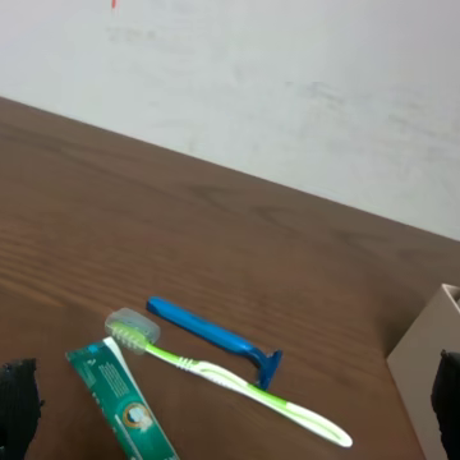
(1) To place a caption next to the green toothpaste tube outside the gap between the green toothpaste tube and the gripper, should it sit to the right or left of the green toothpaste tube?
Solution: left
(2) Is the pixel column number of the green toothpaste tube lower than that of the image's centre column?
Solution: yes
